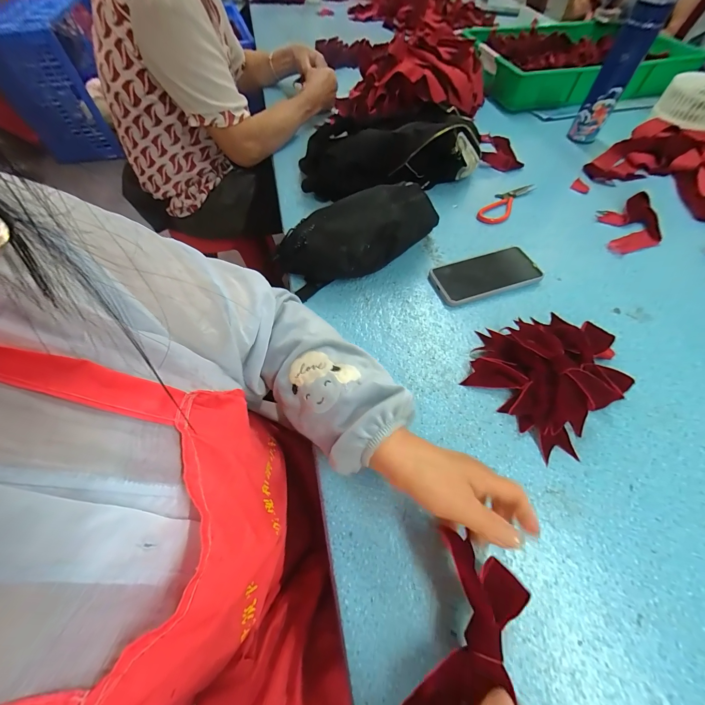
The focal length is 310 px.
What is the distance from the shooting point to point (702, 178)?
24.02 inches

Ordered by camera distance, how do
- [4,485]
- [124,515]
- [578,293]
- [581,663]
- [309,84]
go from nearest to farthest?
[4,485] < [124,515] < [581,663] < [578,293] < [309,84]

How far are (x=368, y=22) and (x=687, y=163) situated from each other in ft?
3.906

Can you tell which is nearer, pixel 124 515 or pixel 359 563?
pixel 124 515

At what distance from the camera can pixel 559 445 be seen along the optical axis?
347 millimetres

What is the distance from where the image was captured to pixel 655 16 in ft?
1.700

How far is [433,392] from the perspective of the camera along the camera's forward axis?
0.385 m

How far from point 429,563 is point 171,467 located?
9.76 inches

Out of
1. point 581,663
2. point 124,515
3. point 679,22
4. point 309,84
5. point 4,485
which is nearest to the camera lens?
point 4,485

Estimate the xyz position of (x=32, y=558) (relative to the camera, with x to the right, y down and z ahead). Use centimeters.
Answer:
(-14.9, 9.6, 14.3)

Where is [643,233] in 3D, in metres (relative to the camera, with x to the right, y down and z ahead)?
(0.507, -0.208, 0.532)

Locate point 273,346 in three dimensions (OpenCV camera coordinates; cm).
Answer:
(-8.2, -0.6, 31.8)

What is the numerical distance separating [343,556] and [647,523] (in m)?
0.308

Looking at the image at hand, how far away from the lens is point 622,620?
0.270 metres

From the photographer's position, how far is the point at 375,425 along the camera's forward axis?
266 mm

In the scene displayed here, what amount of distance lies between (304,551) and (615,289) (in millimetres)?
588

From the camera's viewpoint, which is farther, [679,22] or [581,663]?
[679,22]

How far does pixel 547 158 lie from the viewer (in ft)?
2.247

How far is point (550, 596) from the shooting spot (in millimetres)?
279

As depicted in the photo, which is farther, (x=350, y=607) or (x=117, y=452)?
(x=350, y=607)

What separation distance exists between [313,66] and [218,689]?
43.88 inches

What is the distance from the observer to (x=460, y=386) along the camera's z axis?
1.277ft

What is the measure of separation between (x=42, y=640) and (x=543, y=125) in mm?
1117
